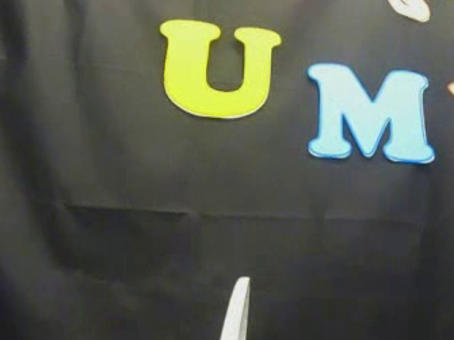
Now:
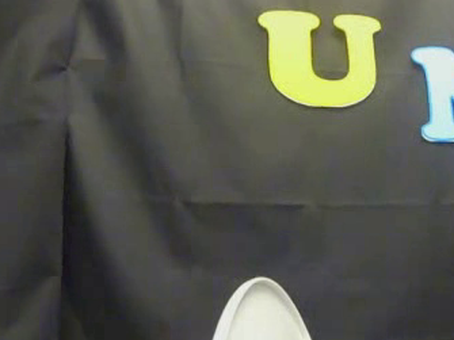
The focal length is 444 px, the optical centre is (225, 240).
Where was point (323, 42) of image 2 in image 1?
[221, 53]
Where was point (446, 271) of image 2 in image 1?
[323, 282]
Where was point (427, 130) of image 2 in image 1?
[314, 146]
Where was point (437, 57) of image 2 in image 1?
[333, 74]
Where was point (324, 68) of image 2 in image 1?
[218, 79]
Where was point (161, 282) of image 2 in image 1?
[42, 282]
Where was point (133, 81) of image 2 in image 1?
[29, 83]
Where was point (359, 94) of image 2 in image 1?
[250, 106]
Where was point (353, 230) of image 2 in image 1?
[230, 240]
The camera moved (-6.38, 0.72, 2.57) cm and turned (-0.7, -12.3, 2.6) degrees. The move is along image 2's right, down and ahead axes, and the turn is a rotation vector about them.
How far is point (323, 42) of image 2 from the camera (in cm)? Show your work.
Match in image 1: (221, 53)
Lens distortion: too large to triangulate
Depth by eye ≈ 108.8 cm
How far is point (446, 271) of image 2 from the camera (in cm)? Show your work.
Match in image 1: (323, 282)
Lens distortion: too large to triangulate
Depth by eye ≈ 103.2 cm
